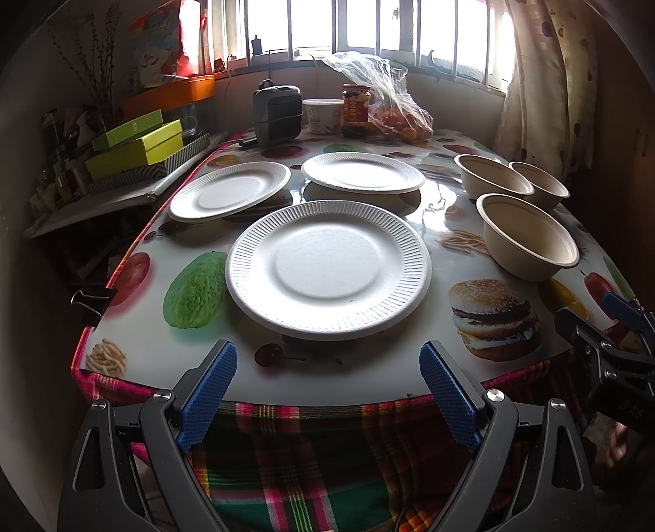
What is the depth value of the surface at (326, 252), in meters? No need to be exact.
0.23
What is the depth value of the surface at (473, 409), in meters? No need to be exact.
0.06
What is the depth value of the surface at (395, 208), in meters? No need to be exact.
0.29
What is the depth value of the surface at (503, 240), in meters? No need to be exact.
0.18
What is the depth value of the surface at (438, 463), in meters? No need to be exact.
0.12
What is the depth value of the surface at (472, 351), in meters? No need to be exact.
0.15
